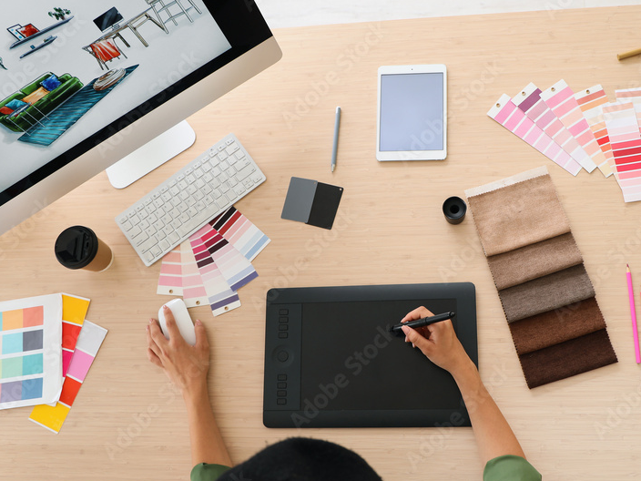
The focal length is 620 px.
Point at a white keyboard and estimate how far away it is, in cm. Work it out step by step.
Position in the image: (190, 199)
Opposite edges: (128, 241), (249, 156)
Size in pixels = √((249 − 128)² + (241 − 156)²) = 148 px
Physical size ≈ 29.2 cm
Distance = focal length × physical size ÷ size in pixels = 620 × 29.2 ÷ 148 = 122.3 cm
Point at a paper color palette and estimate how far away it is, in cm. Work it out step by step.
Position in the image: (71, 378)
Opposite edges: (46, 427), (99, 326)
Size in pixels = √((99 − 46)² + (427 − 326)²) = 114 px
Physical size ≈ 21.7 cm
Distance = focal length × physical size ÷ size in pixels = 620 × 21.7 ÷ 114 = 118.0 cm
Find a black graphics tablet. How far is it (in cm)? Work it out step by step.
Position in the image: (361, 358)
Opposite edges: (266, 362), (475, 351)
Size in pixels = √((475 − 266)² + (362 − 351)²) = 209 px
Physical size ≈ 38.4 cm
Distance = focal length × physical size ÷ size in pixels = 620 × 38.4 ÷ 209 = 113.9 cm
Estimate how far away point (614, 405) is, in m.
1.094
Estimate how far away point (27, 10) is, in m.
0.912
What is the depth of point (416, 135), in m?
1.228
